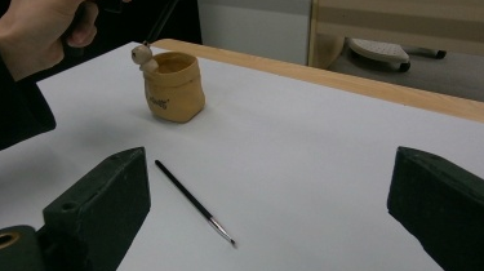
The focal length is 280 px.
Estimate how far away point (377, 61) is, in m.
1.879
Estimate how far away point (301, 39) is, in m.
1.519
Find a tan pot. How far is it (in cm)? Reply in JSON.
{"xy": [174, 93], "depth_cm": 36.6}
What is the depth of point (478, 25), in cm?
109.6
